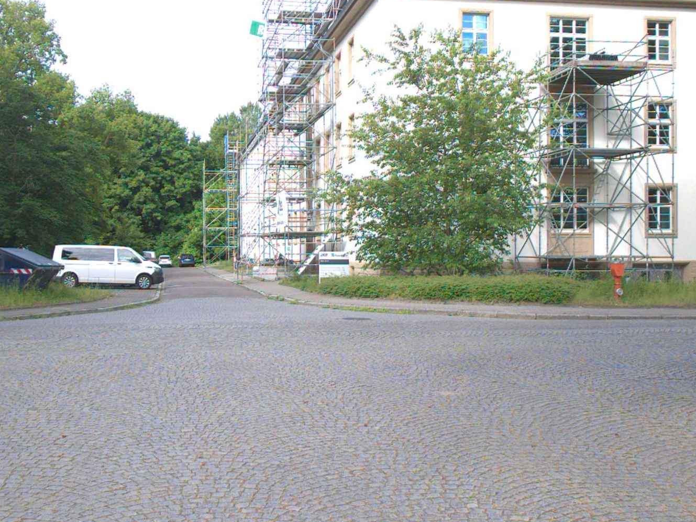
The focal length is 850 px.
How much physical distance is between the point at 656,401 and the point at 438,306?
15570mm

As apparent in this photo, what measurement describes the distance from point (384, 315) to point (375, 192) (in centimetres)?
743

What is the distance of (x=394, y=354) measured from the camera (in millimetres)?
13190

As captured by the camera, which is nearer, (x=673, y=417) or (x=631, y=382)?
(x=673, y=417)

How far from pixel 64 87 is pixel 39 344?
175ft

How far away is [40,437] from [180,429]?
118 cm

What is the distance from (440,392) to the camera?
380 inches

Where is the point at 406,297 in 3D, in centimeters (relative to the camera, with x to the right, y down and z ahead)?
(185, 110, 2685)

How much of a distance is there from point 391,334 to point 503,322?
4204 millimetres

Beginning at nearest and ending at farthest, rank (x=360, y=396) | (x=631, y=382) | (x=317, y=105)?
(x=360, y=396) < (x=631, y=382) < (x=317, y=105)

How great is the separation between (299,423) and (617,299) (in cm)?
1846

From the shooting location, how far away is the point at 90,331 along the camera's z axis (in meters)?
16.5

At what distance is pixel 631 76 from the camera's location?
34.9 m

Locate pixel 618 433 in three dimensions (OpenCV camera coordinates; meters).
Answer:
(2.39, 1.45, 7.65)

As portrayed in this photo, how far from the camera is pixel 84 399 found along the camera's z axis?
29.5 feet

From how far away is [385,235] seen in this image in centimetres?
3113

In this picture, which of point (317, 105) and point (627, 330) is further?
point (317, 105)

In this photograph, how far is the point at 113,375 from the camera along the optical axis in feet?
35.5

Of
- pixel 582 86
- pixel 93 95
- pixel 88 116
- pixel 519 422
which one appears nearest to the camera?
pixel 519 422

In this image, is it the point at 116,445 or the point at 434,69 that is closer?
the point at 116,445

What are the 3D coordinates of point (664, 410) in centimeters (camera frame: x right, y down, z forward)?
(313, 141, 856)

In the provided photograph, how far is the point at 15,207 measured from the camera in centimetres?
5467

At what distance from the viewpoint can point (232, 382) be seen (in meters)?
10.1
